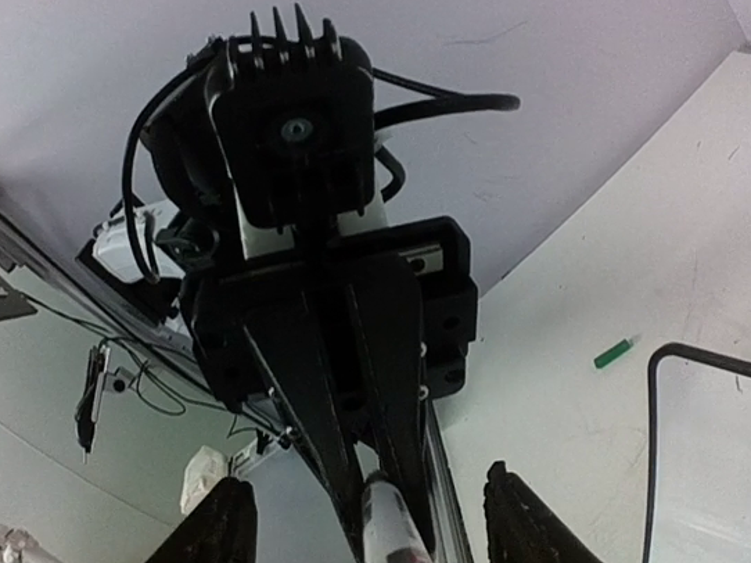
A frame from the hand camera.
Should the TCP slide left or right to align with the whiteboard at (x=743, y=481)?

right

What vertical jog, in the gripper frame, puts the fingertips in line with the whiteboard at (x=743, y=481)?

down: 3.4 inches

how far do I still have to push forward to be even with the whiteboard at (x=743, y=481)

1.6 inches

